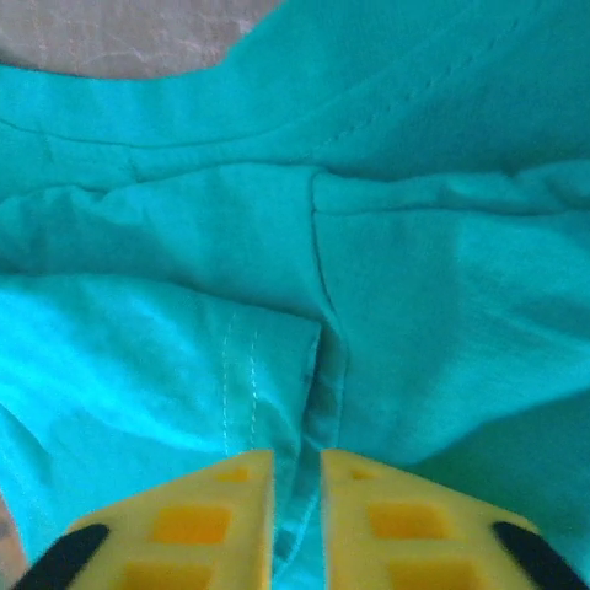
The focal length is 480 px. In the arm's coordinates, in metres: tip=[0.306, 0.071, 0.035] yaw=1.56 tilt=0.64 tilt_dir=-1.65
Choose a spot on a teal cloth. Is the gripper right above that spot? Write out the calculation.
Teal cloth: at (385, 236)
Going straight down, the gripper lands at: (328, 441)
Error right in the picture ≈ 0.006 m
Error up in the picture ≈ 0.044 m
Picture right, in the arm's axes = (cos(yaw), sin(yaw)) = (cos(1.56), sin(1.56)) = (0.011, 1.000)
Picture up, in the arm's axes = (-sin(yaw), cos(yaw)) = (-1.000, 0.011)
Move = error right × picture right + error up × picture up = 0.006 × (0.011, 1.000) + 0.044 × (-1.000, 0.011) = (-0.044, 0.006) m
Goal = tip + move = (0.306, 0.071) + (-0.044, 0.006) = (0.262, 0.077) m
Length of the move = √((-0.044)² + 0.006²) = 0.044 m
Lined up (within 0.02 m)? 0.044 ≥ 0.02, so no
